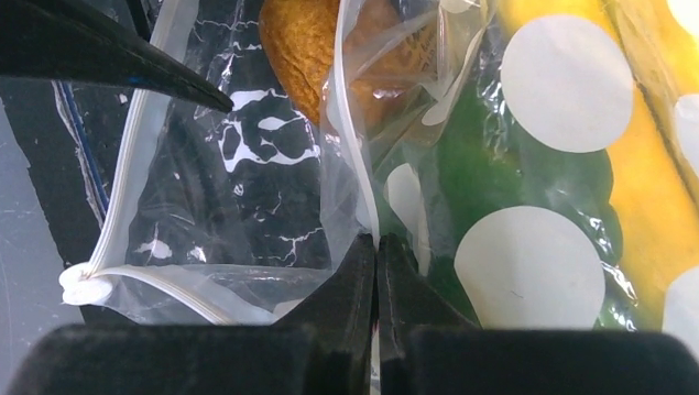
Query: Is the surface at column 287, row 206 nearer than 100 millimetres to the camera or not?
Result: No.
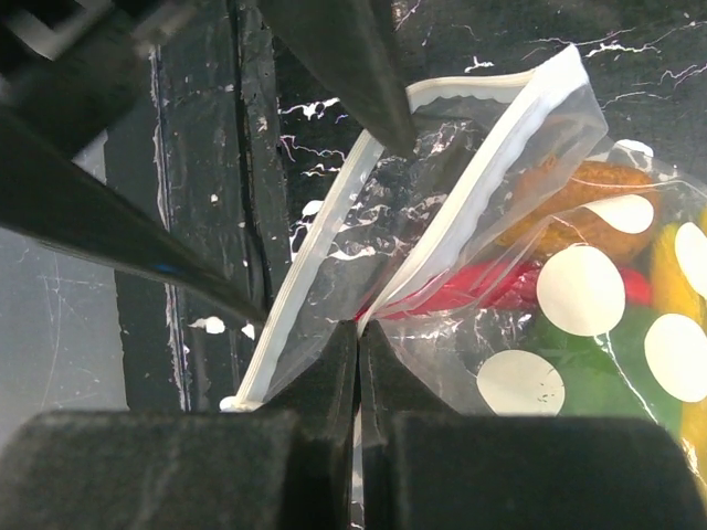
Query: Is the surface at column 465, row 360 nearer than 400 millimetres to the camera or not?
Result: Yes.
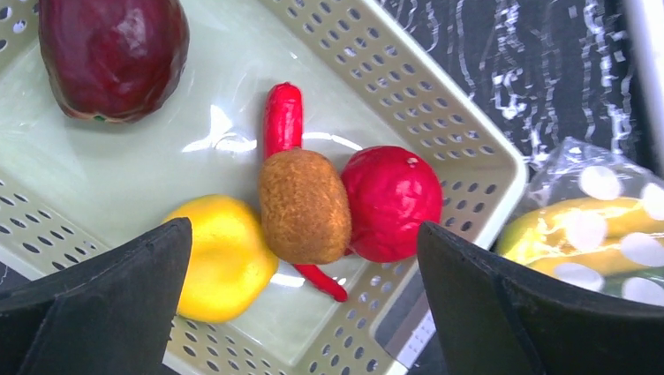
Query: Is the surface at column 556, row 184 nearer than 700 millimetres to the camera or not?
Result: Yes.
